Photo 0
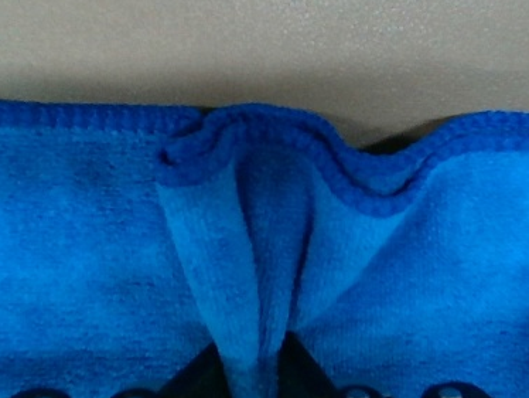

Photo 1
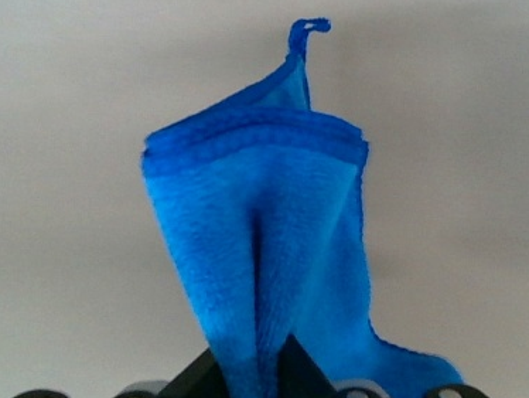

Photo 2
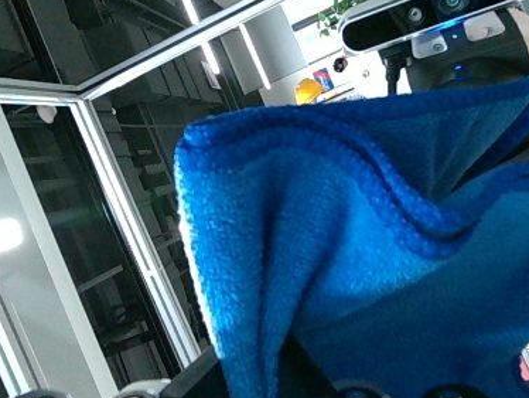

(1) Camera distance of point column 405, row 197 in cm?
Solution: Around 11.2 cm
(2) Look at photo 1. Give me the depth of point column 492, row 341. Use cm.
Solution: Around 36.8 cm
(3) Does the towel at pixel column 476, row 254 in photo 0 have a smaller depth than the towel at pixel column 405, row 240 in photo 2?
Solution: No
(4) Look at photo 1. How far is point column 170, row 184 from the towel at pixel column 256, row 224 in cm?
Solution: Around 2.4 cm
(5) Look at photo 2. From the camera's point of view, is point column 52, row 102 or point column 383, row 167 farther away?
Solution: Point column 52, row 102
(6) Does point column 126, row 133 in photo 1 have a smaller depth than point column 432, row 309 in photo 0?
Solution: No
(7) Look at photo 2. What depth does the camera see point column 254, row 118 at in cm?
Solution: Around 10.8 cm
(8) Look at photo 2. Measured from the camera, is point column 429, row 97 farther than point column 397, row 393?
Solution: No
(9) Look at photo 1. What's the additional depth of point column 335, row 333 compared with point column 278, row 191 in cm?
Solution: Around 3.1 cm
